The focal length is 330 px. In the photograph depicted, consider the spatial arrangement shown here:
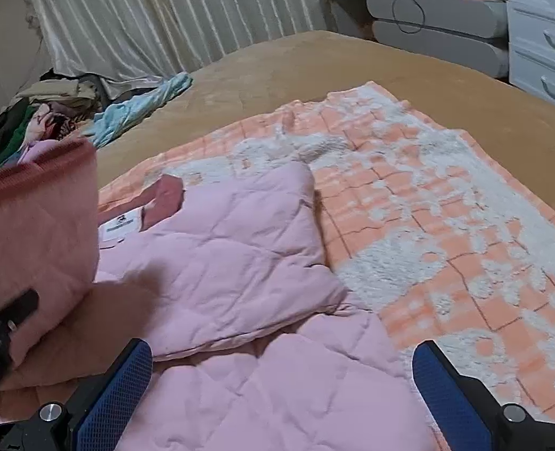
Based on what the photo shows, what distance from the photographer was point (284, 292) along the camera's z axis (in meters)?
0.246

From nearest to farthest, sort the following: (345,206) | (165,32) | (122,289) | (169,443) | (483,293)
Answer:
1. (169,443)
2. (483,293)
3. (122,289)
4. (345,206)
5. (165,32)

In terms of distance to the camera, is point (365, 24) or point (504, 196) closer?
point (504, 196)

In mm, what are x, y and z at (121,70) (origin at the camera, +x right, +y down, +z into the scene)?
(-1263, -1293, 2232)

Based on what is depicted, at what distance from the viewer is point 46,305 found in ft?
0.747

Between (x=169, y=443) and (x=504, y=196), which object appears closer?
(x=169, y=443)

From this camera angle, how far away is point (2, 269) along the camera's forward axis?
16.9 cm

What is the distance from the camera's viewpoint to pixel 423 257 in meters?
0.268

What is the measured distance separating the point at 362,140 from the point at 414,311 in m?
0.276

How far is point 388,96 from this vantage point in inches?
21.42

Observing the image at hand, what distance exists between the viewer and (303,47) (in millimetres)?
1122

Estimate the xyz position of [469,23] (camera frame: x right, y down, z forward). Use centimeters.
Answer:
(84.0, -92.7, 106.1)

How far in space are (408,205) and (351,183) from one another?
0.082 m

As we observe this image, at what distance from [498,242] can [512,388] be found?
141mm

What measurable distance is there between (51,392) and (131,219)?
27.8cm

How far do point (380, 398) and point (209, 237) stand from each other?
213mm

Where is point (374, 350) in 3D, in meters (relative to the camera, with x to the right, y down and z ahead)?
(0.066, 0.084, 0.202)

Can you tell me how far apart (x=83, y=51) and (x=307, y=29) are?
1.848 m

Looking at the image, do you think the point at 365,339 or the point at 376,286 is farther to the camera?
the point at 376,286

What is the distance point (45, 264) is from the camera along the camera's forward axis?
0.213 metres

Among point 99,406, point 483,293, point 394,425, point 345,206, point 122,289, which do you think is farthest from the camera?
point 345,206

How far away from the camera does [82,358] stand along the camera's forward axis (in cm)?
24.9

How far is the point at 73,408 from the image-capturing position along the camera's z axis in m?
0.066
